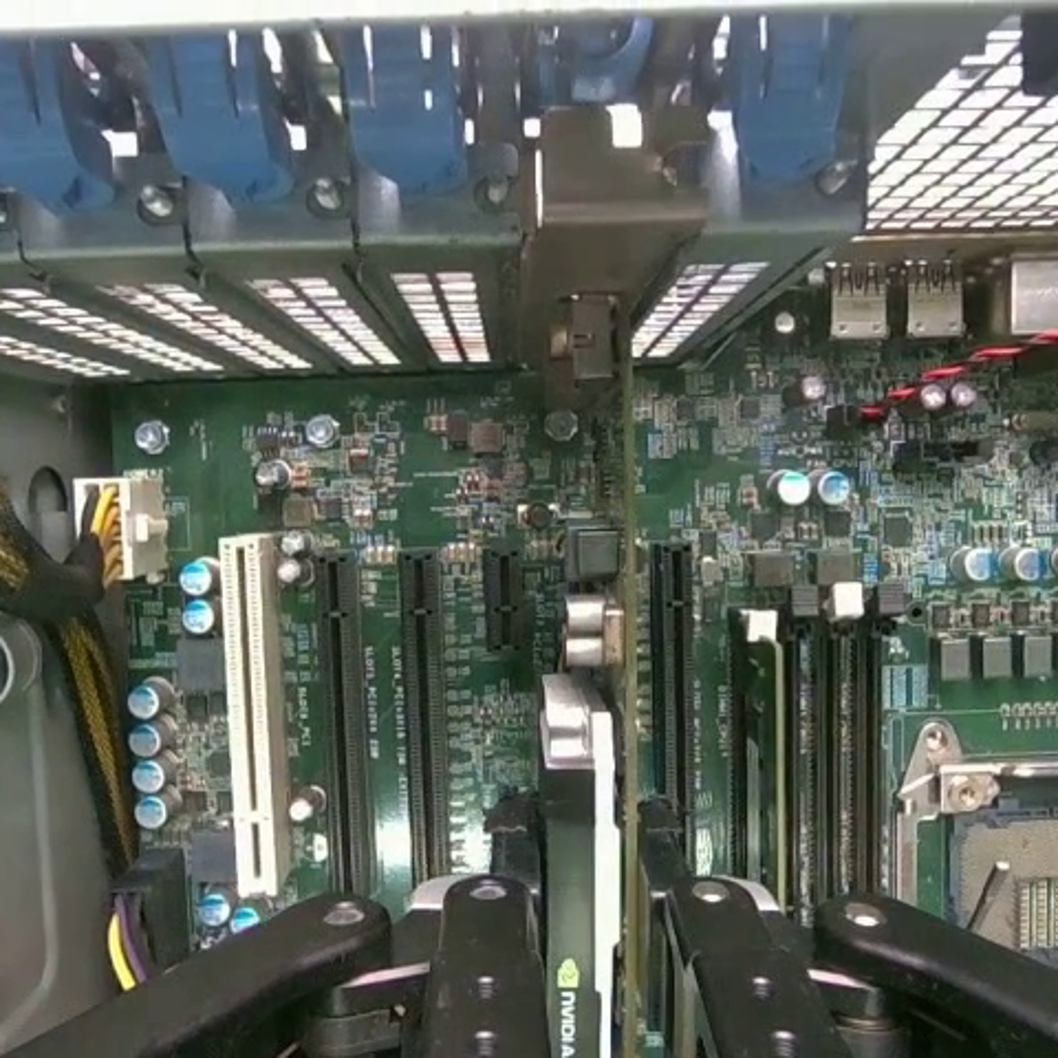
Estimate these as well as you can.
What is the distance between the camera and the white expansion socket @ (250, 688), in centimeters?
It's 20.6 centimeters away.
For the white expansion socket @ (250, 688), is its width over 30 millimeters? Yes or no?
No
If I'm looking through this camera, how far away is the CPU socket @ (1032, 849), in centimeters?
It's 22.0 centimeters away.
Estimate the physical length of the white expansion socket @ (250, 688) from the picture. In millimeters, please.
I make the white expansion socket @ (250, 688) about 86 millimeters.
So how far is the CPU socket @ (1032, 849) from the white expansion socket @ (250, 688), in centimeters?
They're about 20.0 centimeters apart.
